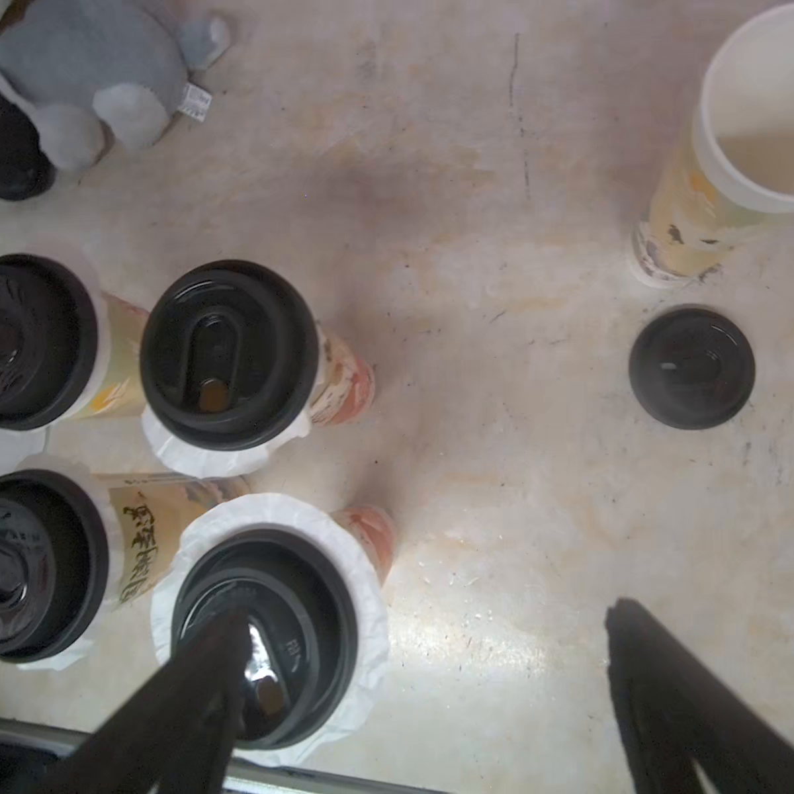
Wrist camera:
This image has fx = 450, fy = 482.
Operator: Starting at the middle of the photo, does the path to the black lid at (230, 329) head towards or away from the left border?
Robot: towards
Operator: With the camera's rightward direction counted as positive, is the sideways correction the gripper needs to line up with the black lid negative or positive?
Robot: negative
